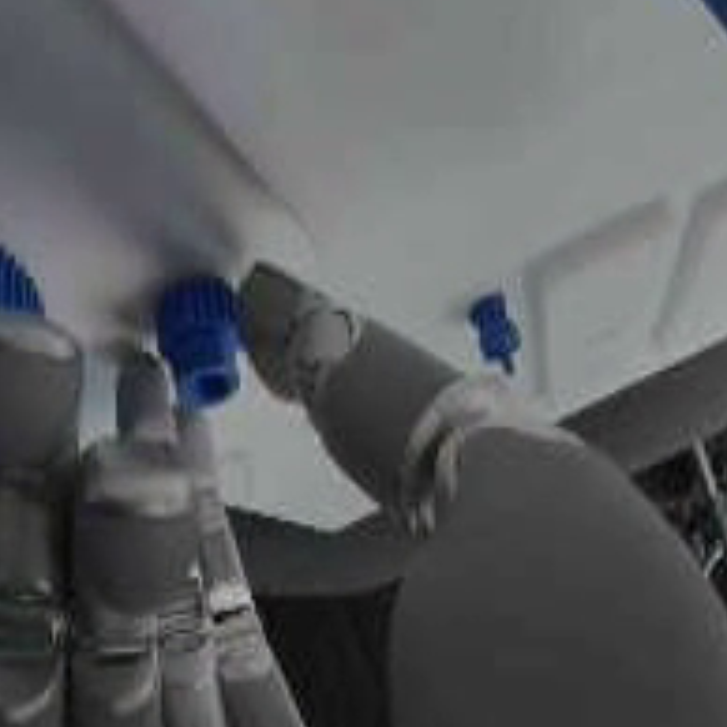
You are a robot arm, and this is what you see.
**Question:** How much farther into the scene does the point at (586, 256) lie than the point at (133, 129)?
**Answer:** Around 7.3cm

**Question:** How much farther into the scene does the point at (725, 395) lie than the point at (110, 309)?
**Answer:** Around 32.5cm

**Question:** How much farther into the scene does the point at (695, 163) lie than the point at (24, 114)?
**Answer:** Around 6.4cm

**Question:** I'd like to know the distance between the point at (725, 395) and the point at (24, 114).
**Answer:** Around 55.8cm

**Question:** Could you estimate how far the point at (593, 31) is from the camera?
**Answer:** Around 8.7cm

